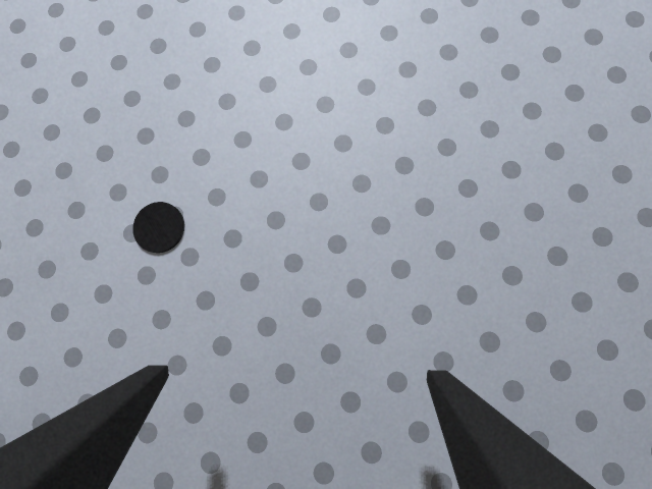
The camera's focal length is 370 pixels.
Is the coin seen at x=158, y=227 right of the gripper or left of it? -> left
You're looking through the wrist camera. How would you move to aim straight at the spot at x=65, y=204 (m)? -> 0.124 meters to the left, then 0.041 meters up
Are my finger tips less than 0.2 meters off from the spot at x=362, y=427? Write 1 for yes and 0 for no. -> 1
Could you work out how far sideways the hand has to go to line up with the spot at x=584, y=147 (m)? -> 0.132 meters to the right
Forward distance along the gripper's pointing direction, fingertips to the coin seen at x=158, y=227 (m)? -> 0.075 meters
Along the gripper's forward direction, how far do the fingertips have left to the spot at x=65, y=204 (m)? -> 0.084 meters
